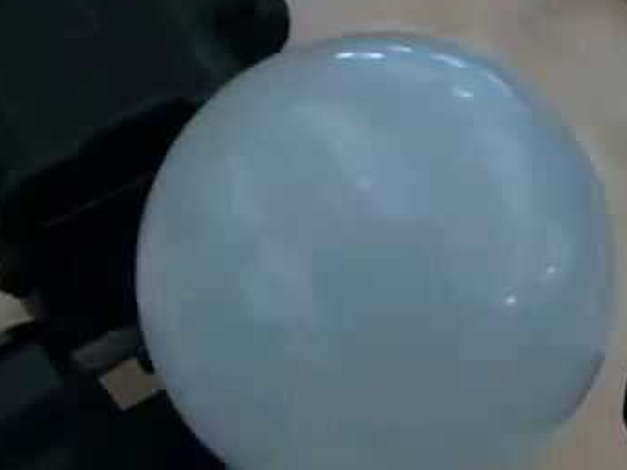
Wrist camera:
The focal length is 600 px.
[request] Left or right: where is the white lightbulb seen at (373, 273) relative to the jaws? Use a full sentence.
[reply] The white lightbulb seen at (373, 273) lies to the gripper's left.
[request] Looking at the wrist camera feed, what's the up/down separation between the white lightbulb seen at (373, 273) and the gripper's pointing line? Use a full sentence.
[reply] In gripper coordinates, the vertical delta from the gripper's pointing axis to the white lightbulb seen at (373, 273) is 3.2 centimeters up.
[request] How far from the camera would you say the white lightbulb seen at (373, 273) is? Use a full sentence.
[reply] Along the camera's viewing axis, the white lightbulb seen at (373, 273) is 7.0 centimeters out.
